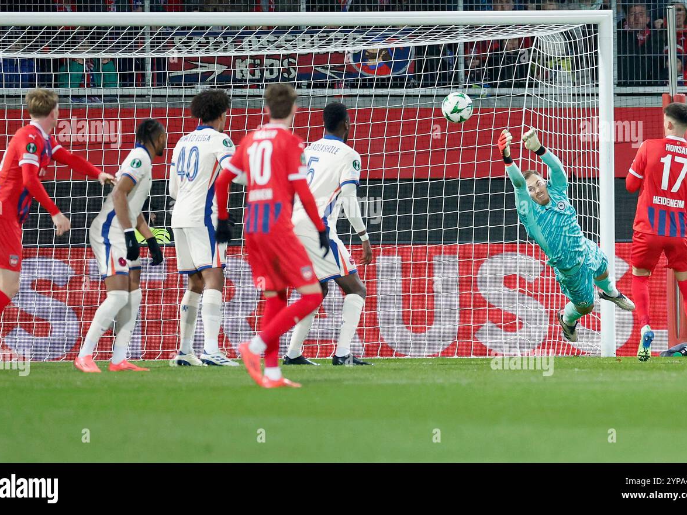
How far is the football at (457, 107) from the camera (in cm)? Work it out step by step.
Endpoints: (441, 107), (473, 107)
Real size ~ 25.6 cm
Apparent size = 473 - 441 = 32 px
Focal length ~ 1030 px
Distance from the camera = focal length * real size / apparent size = 1030 * 25.6 / 32 = 824.0 cm
